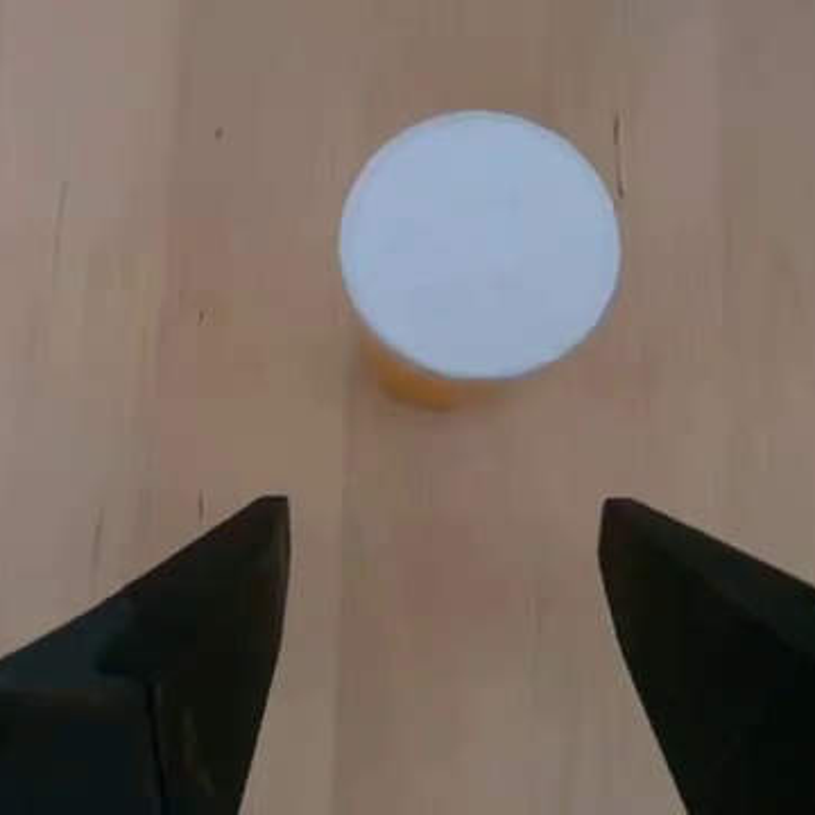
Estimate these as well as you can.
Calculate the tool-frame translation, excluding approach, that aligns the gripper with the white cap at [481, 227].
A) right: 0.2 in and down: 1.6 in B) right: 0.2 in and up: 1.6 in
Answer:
B)
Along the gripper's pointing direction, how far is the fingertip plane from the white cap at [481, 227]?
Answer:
0.9 in
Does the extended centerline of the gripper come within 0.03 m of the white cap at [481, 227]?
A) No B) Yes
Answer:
A)
